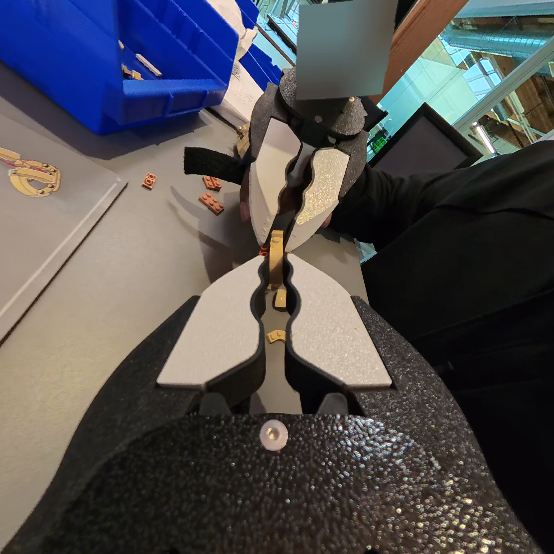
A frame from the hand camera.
A string stretched from the tan curved lego assembly near [275, 254] to point [440, 297] would measure 228 millimeters.
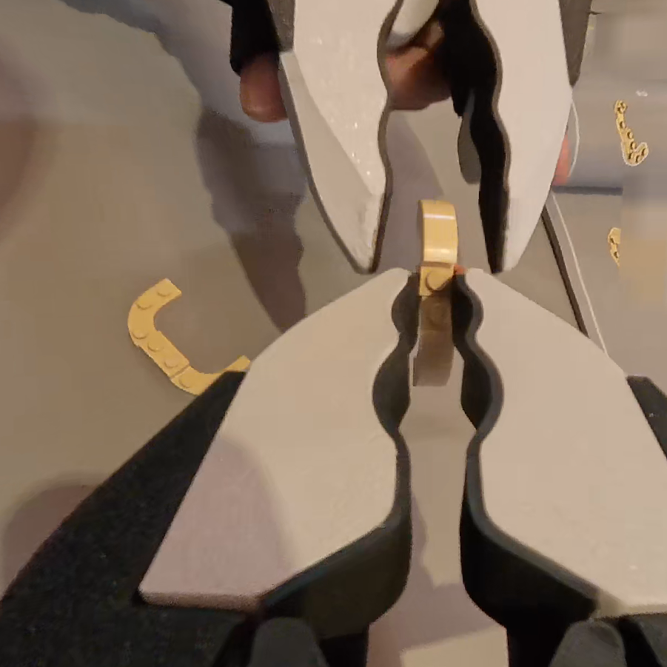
A string stretched from point [644, 98] to the tan U-shaped plate near [160, 345] would measure 248 millimeters.
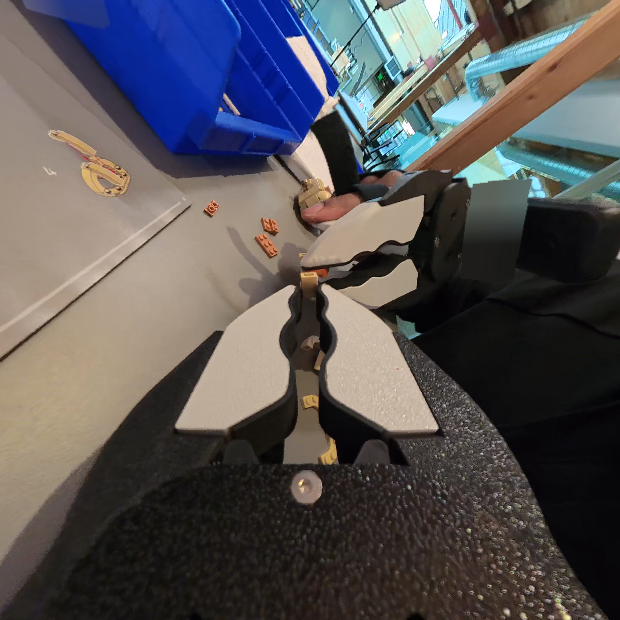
A string stretched from the instruction sheet near [84, 208] to point [161, 93] would measure 118 millimeters.
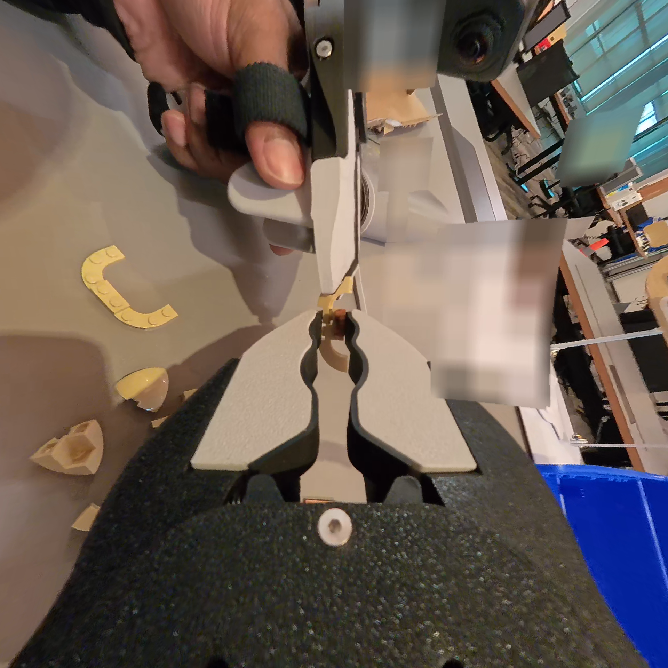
A string stretched from the brown plate near [340, 323] to point [511, 47] would measure 159 millimeters.
